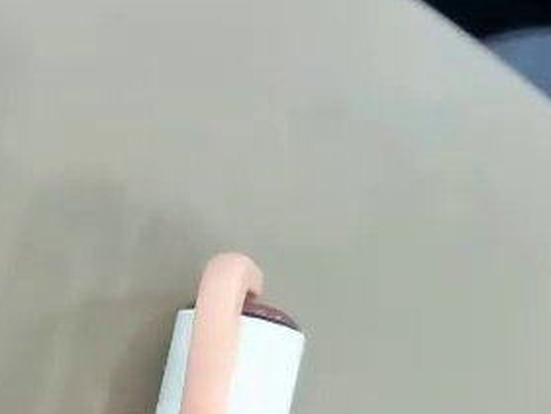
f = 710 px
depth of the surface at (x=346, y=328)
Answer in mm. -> 304 mm
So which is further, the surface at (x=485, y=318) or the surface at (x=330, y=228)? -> the surface at (x=485, y=318)
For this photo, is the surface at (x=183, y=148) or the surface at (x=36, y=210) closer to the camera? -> the surface at (x=36, y=210)
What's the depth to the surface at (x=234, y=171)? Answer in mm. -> 277 mm
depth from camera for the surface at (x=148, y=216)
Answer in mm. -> 252 mm
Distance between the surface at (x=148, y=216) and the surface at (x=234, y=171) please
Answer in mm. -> 42 mm
